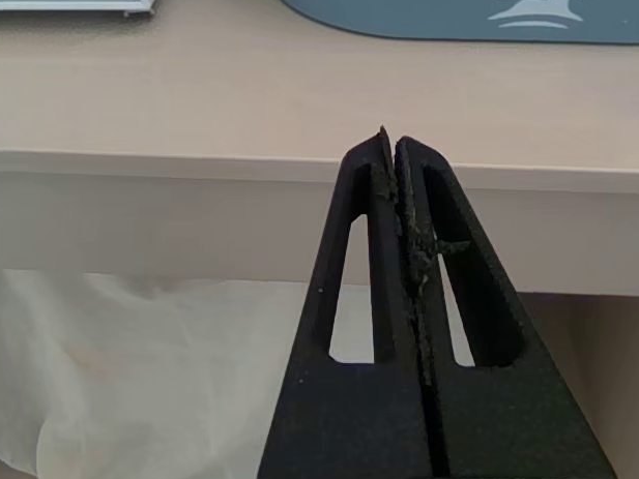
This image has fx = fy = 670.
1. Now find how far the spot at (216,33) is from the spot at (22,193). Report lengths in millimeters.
around 151 millimeters
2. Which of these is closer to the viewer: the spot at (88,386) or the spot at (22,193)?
the spot at (22,193)
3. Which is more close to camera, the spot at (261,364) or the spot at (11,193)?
the spot at (11,193)
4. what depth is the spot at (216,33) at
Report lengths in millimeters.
around 417 millimeters
